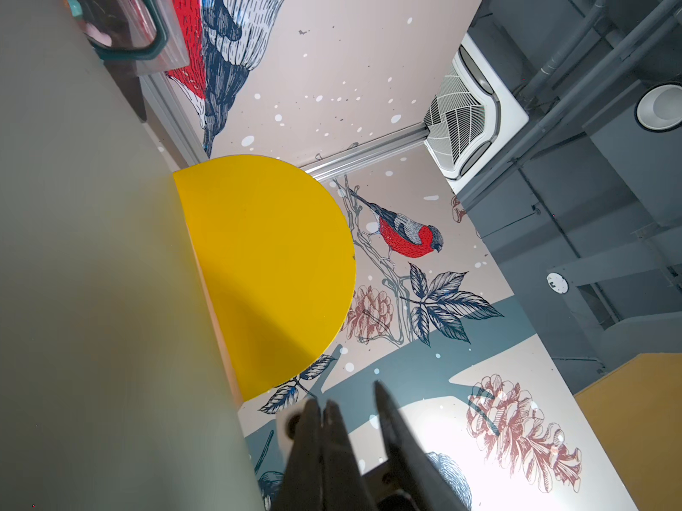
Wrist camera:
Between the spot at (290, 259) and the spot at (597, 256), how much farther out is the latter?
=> 159.6 cm
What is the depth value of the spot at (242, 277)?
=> 22.7 cm
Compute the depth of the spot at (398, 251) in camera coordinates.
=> 67.0 cm
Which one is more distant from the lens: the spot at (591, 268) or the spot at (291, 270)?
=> The spot at (591, 268)
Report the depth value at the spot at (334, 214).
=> 26.4 cm
